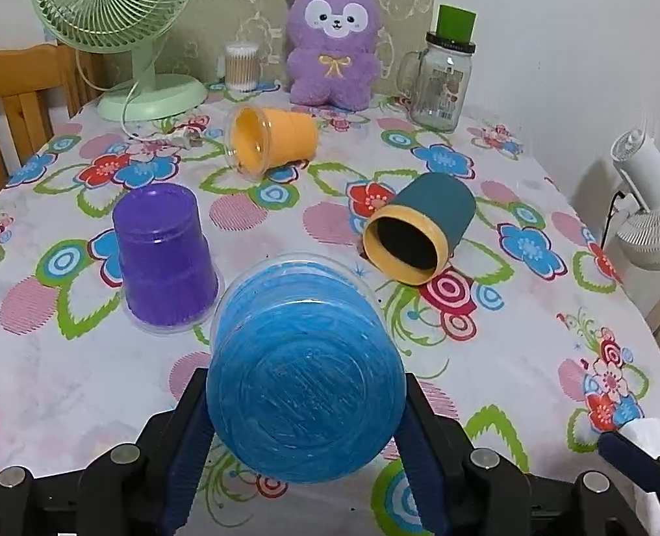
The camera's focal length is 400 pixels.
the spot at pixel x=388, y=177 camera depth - 0.434 m
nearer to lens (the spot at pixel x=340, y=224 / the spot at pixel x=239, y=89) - the spot at pixel x=340, y=224
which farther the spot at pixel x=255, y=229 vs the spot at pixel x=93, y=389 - the spot at pixel x=255, y=229
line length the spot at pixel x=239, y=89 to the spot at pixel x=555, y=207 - 0.505 m
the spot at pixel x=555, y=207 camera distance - 0.450 m
